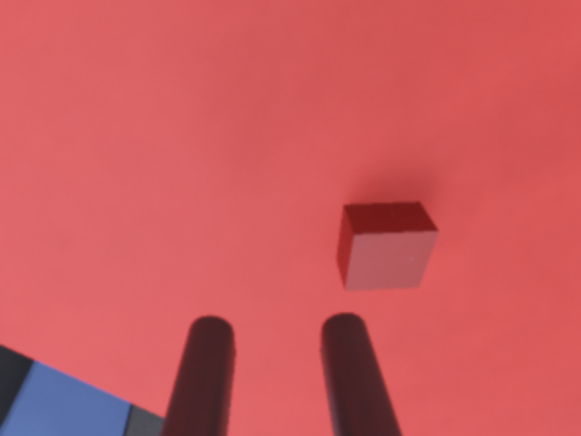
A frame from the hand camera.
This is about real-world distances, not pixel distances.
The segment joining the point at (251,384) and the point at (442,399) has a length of 0.12 m.
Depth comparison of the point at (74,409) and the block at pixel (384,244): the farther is the point at (74,409).
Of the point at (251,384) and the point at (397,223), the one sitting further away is the point at (251,384).
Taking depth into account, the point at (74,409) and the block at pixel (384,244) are 1.54 m apart.
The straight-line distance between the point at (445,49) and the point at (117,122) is 0.09 m.
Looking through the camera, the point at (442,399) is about 0.22 m away.
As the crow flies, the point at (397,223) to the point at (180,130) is 0.07 m.
